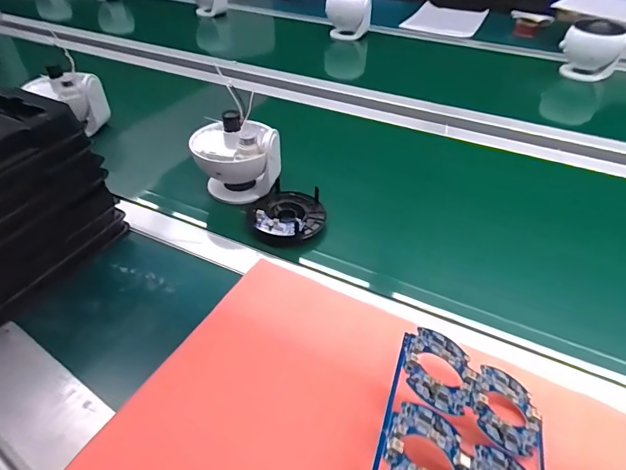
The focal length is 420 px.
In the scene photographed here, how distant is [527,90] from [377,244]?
55.9cm

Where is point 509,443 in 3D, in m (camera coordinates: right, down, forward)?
(0.154, 0.162, 0.322)

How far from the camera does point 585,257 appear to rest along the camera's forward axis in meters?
0.943

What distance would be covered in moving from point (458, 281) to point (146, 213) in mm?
782

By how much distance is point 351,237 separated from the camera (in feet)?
3.401

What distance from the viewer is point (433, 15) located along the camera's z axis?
130.2 cm

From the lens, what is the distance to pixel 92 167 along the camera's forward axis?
1.517 ft

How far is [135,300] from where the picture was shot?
454 mm

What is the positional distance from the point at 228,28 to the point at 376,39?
49.9 cm

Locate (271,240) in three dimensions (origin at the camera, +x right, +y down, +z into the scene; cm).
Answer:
(-5.2, 0.6, 52.8)

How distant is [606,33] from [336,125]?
61.9 cm

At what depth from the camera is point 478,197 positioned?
3.315 feet

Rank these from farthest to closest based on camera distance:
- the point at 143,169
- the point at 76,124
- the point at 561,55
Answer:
the point at 561,55 → the point at 143,169 → the point at 76,124

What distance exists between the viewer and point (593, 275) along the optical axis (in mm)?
936

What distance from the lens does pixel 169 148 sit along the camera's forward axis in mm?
725

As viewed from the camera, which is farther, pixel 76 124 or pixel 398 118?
pixel 398 118

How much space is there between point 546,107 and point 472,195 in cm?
29.7

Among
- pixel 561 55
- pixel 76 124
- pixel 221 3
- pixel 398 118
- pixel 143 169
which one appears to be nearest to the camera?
pixel 76 124

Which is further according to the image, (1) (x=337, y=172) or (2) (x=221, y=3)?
(2) (x=221, y=3)

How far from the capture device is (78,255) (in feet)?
1.586

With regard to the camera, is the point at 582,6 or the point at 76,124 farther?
the point at 582,6

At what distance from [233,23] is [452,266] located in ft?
3.355

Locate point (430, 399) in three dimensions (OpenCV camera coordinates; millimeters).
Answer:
(90, 126, 317)
